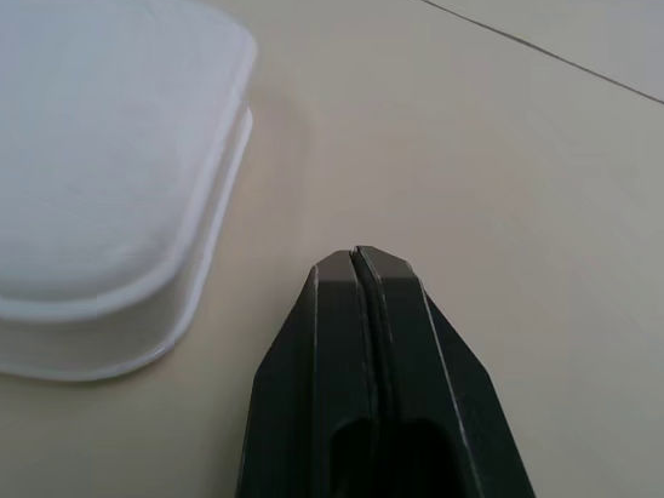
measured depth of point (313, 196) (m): 0.12
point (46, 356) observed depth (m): 0.08
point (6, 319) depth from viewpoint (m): 0.07
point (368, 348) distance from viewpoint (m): 0.06
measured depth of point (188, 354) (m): 0.09
